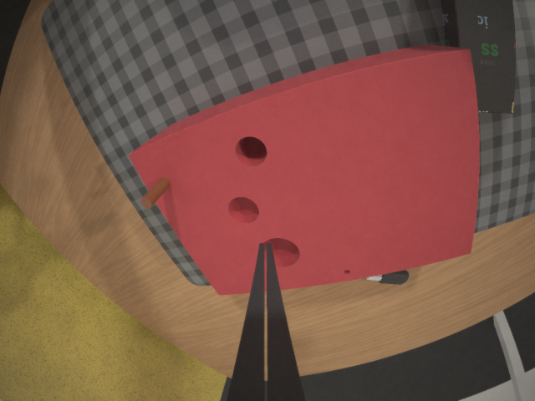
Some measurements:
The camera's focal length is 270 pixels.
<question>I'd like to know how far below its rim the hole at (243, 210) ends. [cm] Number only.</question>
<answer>1</answer>
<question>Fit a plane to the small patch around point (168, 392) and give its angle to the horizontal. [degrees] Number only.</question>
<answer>90</answer>
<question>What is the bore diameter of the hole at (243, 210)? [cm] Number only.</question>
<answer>2</answer>
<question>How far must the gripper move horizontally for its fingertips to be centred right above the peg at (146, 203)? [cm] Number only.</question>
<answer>7</answer>
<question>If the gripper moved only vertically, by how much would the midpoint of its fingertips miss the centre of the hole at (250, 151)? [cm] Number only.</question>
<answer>3</answer>
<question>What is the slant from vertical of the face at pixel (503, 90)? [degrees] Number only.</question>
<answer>90</answer>
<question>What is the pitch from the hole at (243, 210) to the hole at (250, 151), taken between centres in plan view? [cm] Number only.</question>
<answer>4</answer>
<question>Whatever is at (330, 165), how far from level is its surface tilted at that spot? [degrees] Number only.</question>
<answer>0</answer>
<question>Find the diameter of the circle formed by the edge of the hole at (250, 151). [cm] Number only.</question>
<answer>2</answer>
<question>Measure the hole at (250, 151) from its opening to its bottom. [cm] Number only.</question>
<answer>2</answer>
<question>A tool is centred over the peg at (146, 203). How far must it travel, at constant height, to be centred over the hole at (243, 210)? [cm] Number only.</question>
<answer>5</answer>
